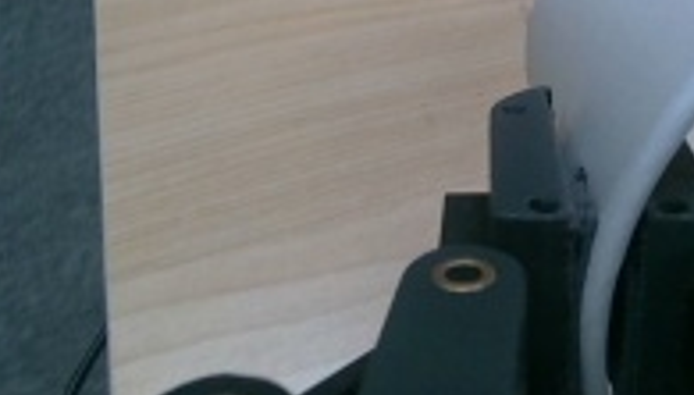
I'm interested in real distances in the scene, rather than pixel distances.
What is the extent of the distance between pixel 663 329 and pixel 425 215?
16.3cm

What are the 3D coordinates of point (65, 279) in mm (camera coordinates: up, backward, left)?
(-93, -1016, 326)

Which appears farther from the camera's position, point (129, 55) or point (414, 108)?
point (129, 55)

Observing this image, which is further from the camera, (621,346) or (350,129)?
(350,129)

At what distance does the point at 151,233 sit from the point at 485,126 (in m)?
0.109

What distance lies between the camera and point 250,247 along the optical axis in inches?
9.68

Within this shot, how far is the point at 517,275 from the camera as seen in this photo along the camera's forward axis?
72mm

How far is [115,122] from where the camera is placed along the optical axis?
10.83 inches

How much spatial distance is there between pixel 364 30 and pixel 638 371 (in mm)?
213

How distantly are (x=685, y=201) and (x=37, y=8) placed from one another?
1.257 meters

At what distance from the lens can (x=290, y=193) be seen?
0.826 ft

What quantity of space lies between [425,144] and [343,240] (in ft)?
0.134

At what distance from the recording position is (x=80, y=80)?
44.74 inches

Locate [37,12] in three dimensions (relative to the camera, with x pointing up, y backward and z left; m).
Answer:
(0.274, -1.202, 0.443)

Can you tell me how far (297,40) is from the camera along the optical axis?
0.914ft

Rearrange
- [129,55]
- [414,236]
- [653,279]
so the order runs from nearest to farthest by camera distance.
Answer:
[653,279]
[414,236]
[129,55]

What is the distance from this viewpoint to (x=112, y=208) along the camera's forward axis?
26.0cm

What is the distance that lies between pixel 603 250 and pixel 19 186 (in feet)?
3.588

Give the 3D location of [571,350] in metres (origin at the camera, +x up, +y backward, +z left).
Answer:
(-0.016, -0.082, -0.024)

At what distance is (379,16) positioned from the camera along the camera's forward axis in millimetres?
278

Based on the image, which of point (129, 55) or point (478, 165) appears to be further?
point (129, 55)

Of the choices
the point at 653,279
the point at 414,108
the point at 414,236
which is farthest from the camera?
the point at 414,108

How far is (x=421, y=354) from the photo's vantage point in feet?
0.211
